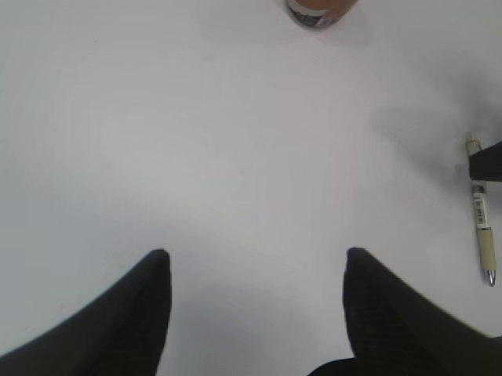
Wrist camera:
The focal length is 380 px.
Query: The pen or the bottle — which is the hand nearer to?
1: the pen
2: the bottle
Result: 2
